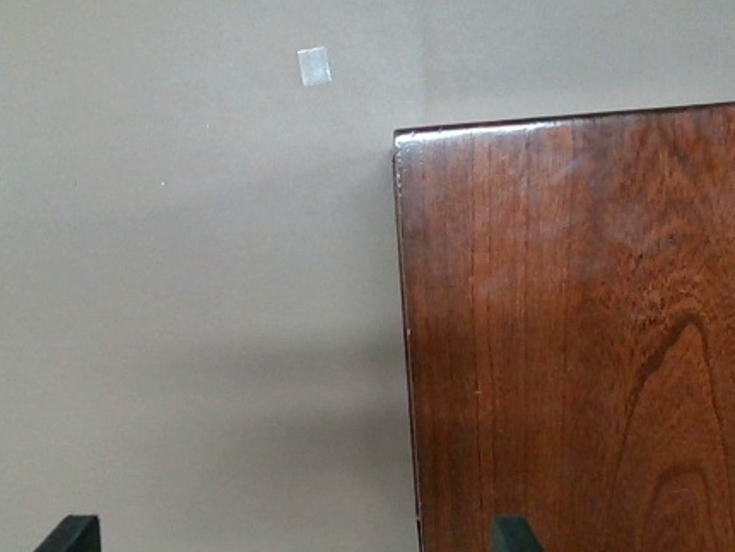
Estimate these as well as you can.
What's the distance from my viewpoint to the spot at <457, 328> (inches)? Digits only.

14.8

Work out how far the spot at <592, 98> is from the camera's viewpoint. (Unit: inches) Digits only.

22.1

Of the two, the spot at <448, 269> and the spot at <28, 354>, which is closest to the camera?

spot at <448, 269>

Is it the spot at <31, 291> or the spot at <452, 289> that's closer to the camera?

spot at <452, 289>

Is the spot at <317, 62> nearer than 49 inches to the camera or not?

yes

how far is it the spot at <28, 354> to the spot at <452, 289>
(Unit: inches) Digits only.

17.0

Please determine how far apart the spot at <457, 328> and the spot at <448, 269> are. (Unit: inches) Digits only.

1.4

